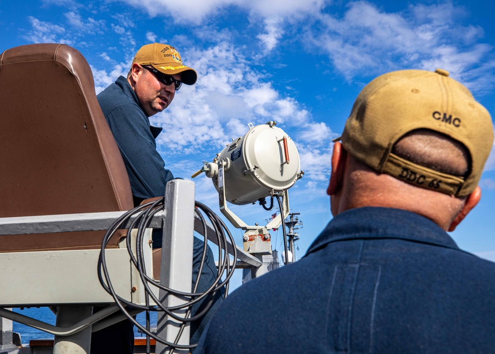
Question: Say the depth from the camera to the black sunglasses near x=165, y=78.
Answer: 248 cm.

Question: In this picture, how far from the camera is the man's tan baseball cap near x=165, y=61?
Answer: 247 cm.

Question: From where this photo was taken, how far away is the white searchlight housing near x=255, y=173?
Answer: 343 cm.

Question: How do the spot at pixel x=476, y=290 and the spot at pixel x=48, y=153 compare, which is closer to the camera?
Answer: The spot at pixel x=476, y=290.

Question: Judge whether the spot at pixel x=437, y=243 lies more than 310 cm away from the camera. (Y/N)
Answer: N.

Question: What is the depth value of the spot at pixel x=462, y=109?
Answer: 131 cm.

